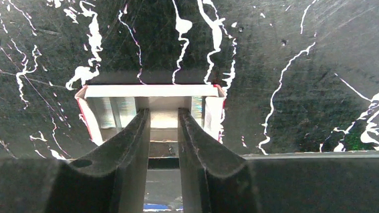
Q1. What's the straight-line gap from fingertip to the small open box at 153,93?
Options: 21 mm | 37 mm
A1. 21 mm

